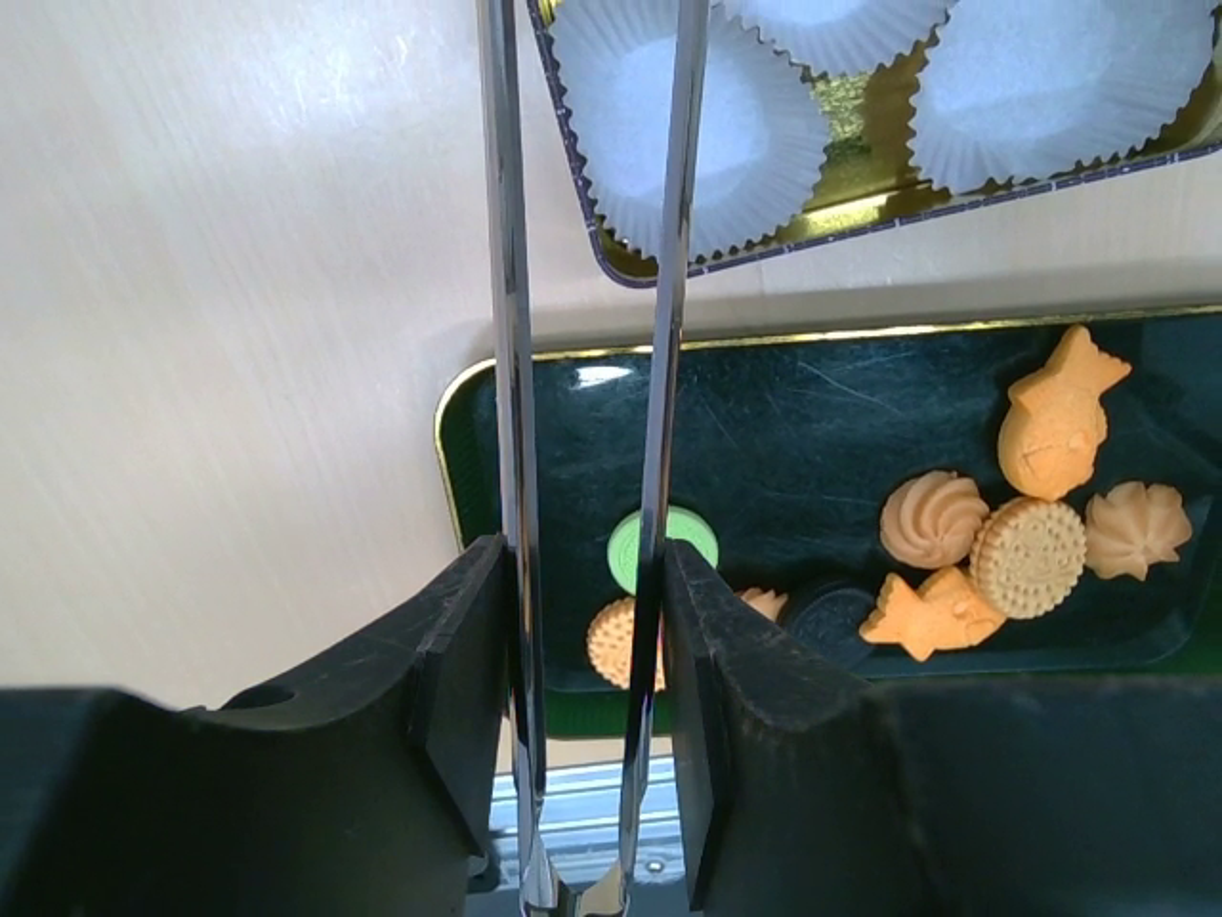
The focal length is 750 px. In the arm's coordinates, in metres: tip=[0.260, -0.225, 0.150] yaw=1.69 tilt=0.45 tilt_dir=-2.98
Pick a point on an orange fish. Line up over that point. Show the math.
Orange fish: pixel (1054, 428)
Where the gripper would land: (608, 356)
Error right in the picture: about 0.158 m
Error up in the picture: about -0.022 m
Picture right, in the arm's axes = (cos(yaw), sin(yaw)) = (cos(1.69), sin(1.69)) = (-0.119, 0.993)
Picture up, in the arm's axes = (-sin(yaw), cos(yaw)) = (-0.993, -0.119)
Move = error right * picture right + error up * picture up = 0.158 * (-0.119, 0.993) + (-0.022) * (-0.993, -0.119) = (0.003, 0.160) m
New position = tip + move = (0.260, -0.225) + (0.003, 0.160) = (0.263, -0.065) m
Distance to move = sqrt(0.003^2 + 0.160^2) = 0.160 m
Already lined up (within 0.02 m)? 0.160 >= 0.02, so no
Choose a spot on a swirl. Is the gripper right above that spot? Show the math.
Swirl: pixel (936, 514)
Where the gripper would land: (608, 356)
Error right in the picture: about 0.124 m
Error up in the picture: about -0.059 m
Picture right, in the arm's axes = (cos(yaw), sin(yaw)) = (cos(1.69), sin(1.69)) = (-0.119, 0.993)
Picture up, in the arm's axes = (-sin(yaw), cos(yaw)) = (-0.993, -0.119)
Move = error right * picture right + error up * picture up = 0.124 * (-0.119, 0.993) + (-0.059) * (-0.993, -0.119) = (0.044, 0.130) m
New position = tip + move = (0.260, -0.225) + (0.044, 0.130) = (0.304, -0.095) m
Distance to move = sqrt(0.044^2 + 0.130^2) = 0.137 m
Lined up (within 0.02 m)? 0.137 >= 0.02, so no
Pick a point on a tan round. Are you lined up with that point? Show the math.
Tan round: pixel (1028, 553)
Where the gripper would land: (608, 356)
Error right in the picture: about 0.159 m
Error up in the picture: about -0.072 m
Picture right, in the arm's axes = (cos(yaw), sin(yaw)) = (cos(1.69), sin(1.69)) = (-0.119, 0.993)
Picture up, in the arm's axes = (-sin(yaw), cos(yaw)) = (-0.993, -0.119)
Move = error right * picture right + error up * picture up = 0.159 * (-0.119, 0.993) + (-0.072) * (-0.993, -0.119) = (0.053, 0.166) m
New position = tip + move = (0.260, -0.225) + (0.053, 0.166) = (0.313, -0.059) m
Distance to move = sqrt(0.053^2 + 0.166^2) = 0.174 m
Lined up (within 0.02 m)? 0.174 >= 0.02, so no
